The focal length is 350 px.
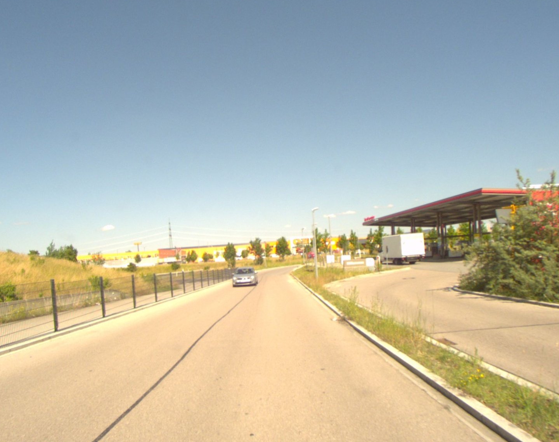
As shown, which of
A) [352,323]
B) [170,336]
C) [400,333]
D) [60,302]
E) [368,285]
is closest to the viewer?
[400,333]

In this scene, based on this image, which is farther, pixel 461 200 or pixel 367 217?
pixel 367 217

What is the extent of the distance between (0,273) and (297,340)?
20.4 meters

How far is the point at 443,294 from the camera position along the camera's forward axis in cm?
1404

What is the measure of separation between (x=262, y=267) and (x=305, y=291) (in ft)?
146

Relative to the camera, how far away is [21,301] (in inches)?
576

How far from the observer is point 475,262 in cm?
1503

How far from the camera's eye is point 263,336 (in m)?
8.01

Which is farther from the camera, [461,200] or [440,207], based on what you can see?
[440,207]

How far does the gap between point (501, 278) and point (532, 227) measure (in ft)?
5.82

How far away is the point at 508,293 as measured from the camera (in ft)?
38.3

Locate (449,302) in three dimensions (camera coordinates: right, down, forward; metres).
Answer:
(5.54, 2.73, 12.04)

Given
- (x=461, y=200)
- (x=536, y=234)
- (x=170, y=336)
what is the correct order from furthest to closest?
(x=461, y=200) > (x=536, y=234) > (x=170, y=336)

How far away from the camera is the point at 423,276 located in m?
24.2

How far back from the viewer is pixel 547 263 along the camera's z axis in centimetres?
1138

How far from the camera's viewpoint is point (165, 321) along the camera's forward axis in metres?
10.8

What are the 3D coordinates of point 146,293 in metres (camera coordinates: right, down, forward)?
(-10.12, 5.40, 25.29)

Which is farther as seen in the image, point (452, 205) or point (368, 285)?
point (452, 205)

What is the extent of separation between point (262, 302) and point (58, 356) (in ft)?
31.0

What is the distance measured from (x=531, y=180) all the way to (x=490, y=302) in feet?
13.2

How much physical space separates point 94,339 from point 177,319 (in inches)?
130

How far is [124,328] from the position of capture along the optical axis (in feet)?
31.5

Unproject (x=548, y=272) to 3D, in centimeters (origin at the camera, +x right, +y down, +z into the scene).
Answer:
(667, 135, 948)
